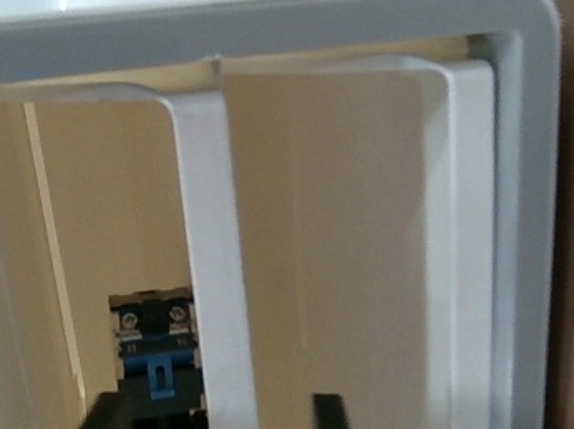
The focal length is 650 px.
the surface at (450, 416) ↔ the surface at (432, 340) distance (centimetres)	2.2
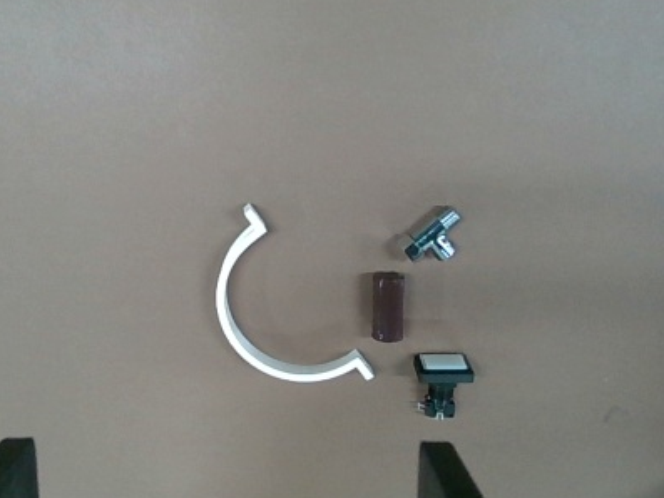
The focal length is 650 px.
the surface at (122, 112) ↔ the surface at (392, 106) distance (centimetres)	24.4
